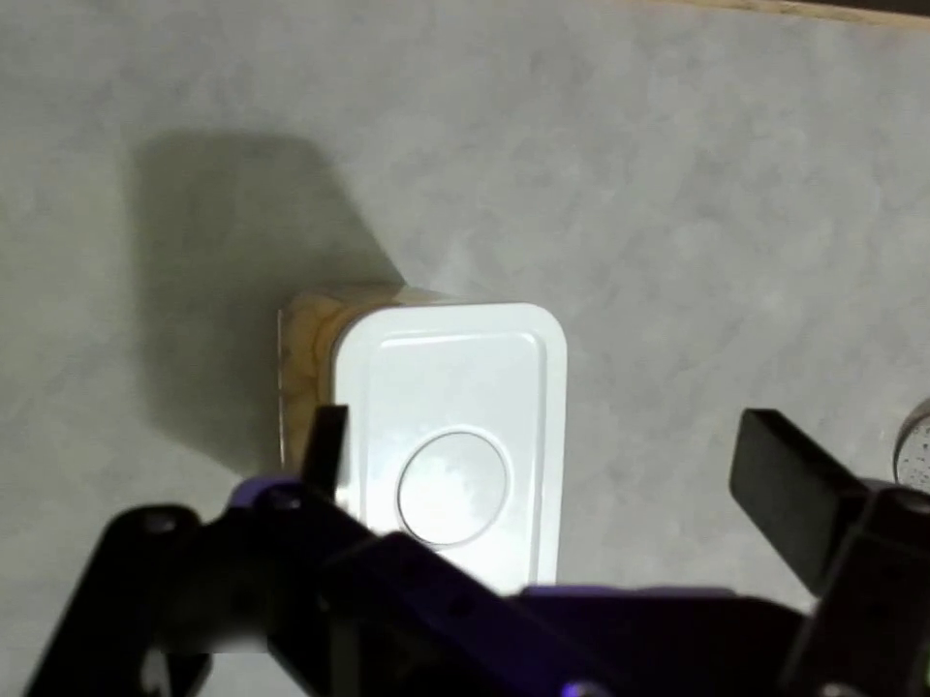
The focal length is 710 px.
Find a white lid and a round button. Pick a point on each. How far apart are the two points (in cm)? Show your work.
White lid: pixel (447, 369), depth ≈ 29.1 cm
Round button: pixel (450, 490), depth ≈ 30.1 cm
Offset across the image ≈ 5.2 cm
Depth offset = 30.1 - 29.1 = 1.0 cm
Straight-line distance = sqrt(offset across the image^2 + depth offset^2) = sqrt(5.2^2 + 1.0^2) = 5.3 cm
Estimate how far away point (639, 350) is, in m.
0.527
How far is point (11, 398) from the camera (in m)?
0.384
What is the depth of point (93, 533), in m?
0.412
